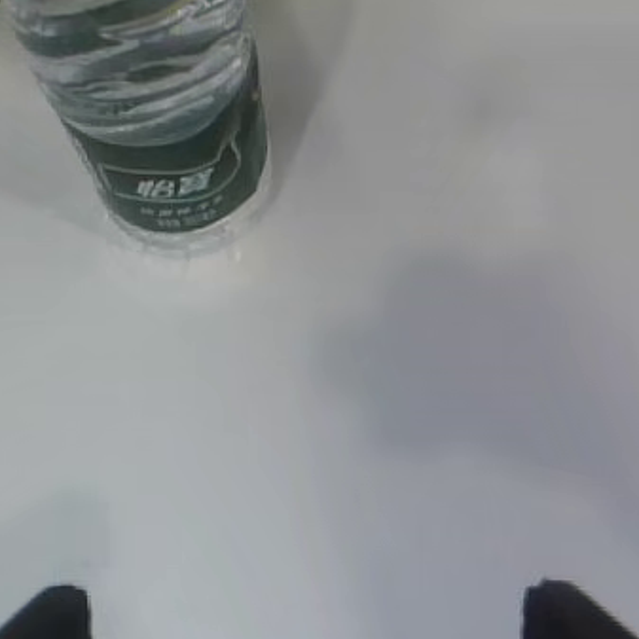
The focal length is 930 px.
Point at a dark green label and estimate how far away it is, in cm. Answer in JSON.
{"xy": [181, 186], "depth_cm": 27.7}
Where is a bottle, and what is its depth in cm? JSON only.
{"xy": [143, 63], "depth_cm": 22.9}
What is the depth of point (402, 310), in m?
0.32
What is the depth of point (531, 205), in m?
0.33
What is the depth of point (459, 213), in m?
0.33
